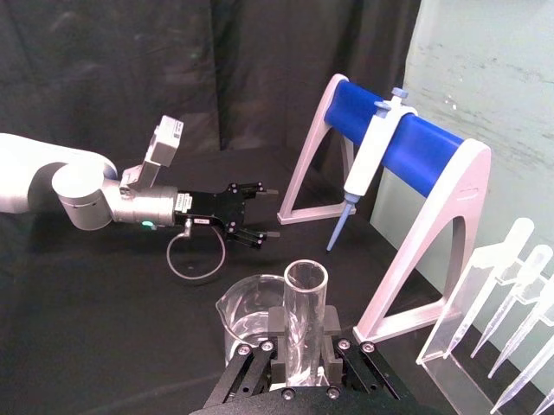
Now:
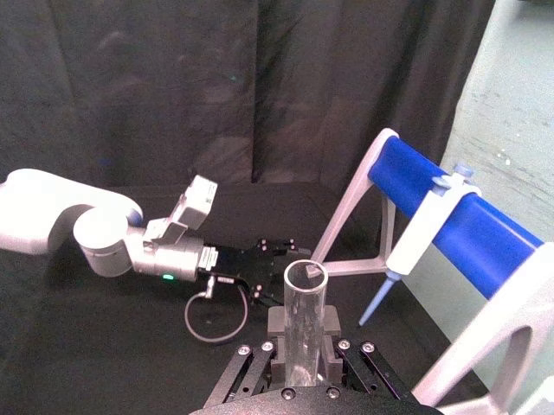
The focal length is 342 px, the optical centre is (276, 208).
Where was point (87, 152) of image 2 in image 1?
[53, 131]
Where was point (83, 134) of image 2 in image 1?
[47, 112]
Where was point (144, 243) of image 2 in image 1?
[121, 190]
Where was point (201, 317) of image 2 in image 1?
[183, 264]
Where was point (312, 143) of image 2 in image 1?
[275, 107]
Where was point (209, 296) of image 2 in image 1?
[187, 235]
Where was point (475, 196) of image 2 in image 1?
[413, 116]
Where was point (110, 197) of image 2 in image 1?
[83, 156]
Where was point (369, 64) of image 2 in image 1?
[320, 25]
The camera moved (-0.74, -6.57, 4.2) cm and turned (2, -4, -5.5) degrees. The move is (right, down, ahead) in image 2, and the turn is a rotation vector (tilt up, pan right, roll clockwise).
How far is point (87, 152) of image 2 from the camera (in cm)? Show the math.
Same point in image 1: (53, 131)
Lens distortion: small
With the camera's turn undone = (53, 131) rotated by (-2, 4, 5.5) degrees = (94, 127)
Disparity in y = 127 - 152 = -25 px
Pixels from centre = 127 - 208 = -81 px
Depth = (focal length * move down - pixels from centre * move ahead) / disparity = (342 * (-6.57) - (-81) * 4.2) / (-25) = (-2246.94 - (-340.2)) / (-25) = -1906.74 / (-25) = 76.3 cm
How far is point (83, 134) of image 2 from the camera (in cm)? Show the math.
Same point in image 1: (47, 112)
Lens distortion: small
With the camera's turn undone = (47, 112) rotated by (-2, 4, 5.5) degrees = (91, 109)
Disparity in y = 109 - 134 = -25 px
Pixels from centre = 109 - 208 = -99 px
Depth = (focal length * move down - pixels from centre * move ahead) / disparity = (342 * (-6.57) - (-99) * 4.2) / (-25) = (-2246.94 - (-415.8)) / (-25) = -1831.14 / (-25) = 73.2 cm
